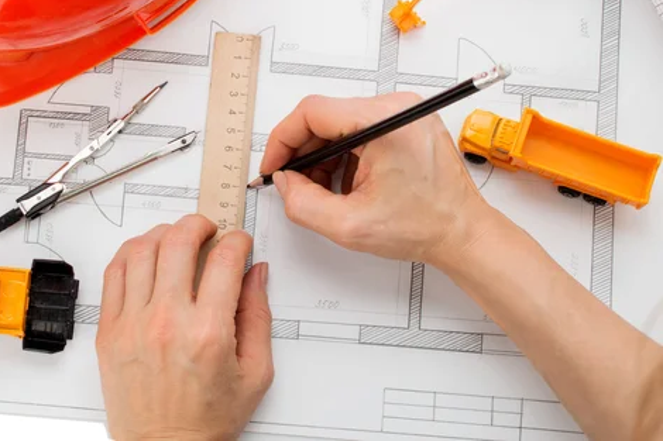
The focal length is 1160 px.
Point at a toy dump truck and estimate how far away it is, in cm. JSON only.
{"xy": [562, 157], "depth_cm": 62.4}
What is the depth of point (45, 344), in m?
0.625
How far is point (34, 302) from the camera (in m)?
0.624
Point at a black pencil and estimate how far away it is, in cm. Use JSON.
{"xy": [390, 123], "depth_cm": 55.3}
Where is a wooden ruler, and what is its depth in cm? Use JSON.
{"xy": [227, 131], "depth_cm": 64.4}
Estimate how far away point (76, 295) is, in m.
0.631
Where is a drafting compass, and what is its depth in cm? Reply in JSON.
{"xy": [69, 190], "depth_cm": 64.0}
